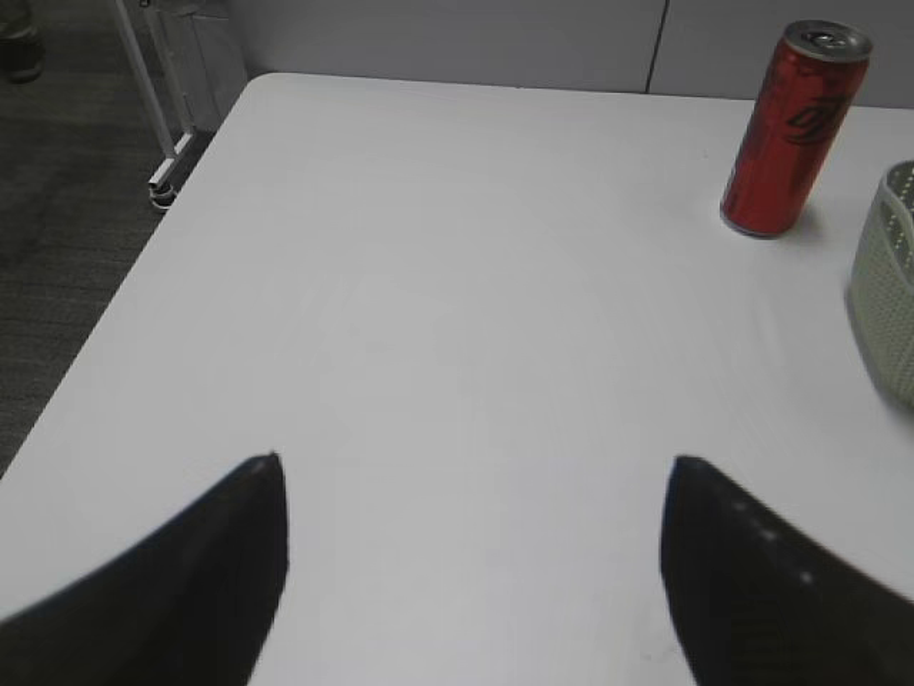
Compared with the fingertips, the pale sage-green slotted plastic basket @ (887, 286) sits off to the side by two hundred forty-six millimetres to the right.
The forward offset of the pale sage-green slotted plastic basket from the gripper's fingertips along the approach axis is two hundred ninety-six millimetres.
